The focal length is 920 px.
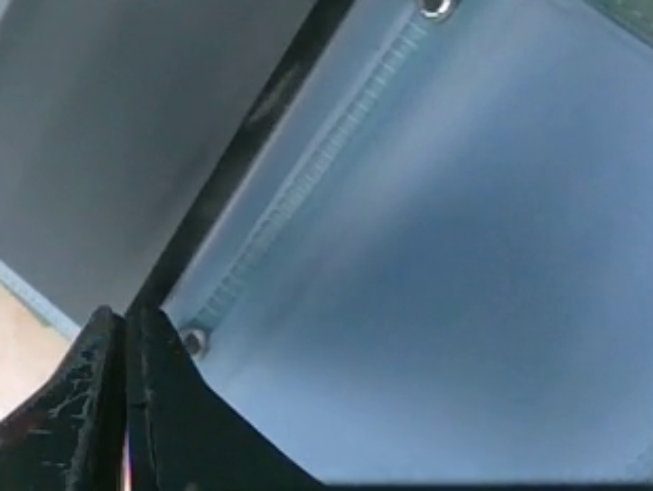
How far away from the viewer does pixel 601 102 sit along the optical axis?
0.14 m

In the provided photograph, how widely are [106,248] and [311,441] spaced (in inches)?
1.99

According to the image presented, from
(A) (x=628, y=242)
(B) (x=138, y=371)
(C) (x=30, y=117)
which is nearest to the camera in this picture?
(B) (x=138, y=371)

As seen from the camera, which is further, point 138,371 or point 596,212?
point 596,212

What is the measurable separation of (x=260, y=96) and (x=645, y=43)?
2.30 inches

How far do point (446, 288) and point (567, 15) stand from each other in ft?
0.15

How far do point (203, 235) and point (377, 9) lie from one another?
49mm

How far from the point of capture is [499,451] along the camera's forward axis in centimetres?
15.5

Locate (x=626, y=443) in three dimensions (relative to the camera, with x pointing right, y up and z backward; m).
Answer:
(0.044, -0.030, -0.150)

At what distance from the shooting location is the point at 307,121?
15.4cm

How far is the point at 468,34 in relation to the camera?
146 millimetres

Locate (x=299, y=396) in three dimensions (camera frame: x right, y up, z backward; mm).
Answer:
(-5, -26, -163)

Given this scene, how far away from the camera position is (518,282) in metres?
0.15

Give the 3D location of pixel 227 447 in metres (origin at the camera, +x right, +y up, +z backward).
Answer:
(-0.010, -0.019, -0.089)

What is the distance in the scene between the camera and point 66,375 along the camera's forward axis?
0.11 meters

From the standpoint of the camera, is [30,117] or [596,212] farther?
[30,117]

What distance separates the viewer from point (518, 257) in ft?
0.49

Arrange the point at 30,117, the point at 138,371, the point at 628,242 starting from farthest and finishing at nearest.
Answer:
the point at 30,117
the point at 628,242
the point at 138,371

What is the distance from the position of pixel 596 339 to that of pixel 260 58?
0.226 ft

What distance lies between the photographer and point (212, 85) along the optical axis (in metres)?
0.16

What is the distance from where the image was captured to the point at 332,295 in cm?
15.8

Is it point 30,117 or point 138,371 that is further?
point 30,117

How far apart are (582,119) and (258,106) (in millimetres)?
50
